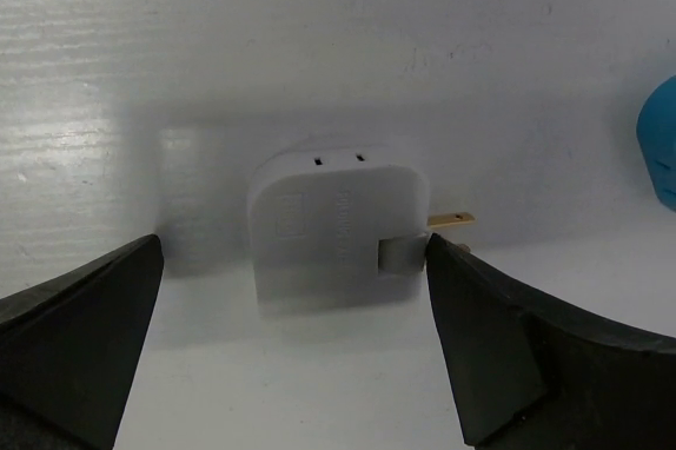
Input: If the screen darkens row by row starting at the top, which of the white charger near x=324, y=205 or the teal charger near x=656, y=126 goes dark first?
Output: the teal charger
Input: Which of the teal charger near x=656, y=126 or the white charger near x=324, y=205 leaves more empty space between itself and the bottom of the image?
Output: the teal charger
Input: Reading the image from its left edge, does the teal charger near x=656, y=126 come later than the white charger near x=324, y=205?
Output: yes
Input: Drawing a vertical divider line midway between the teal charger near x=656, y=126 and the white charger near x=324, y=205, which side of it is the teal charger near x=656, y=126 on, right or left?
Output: right
